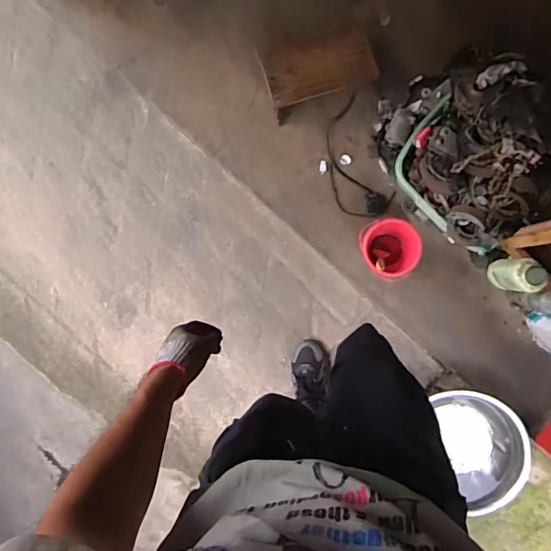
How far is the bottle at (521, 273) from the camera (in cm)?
123.1
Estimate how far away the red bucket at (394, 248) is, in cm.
131.0
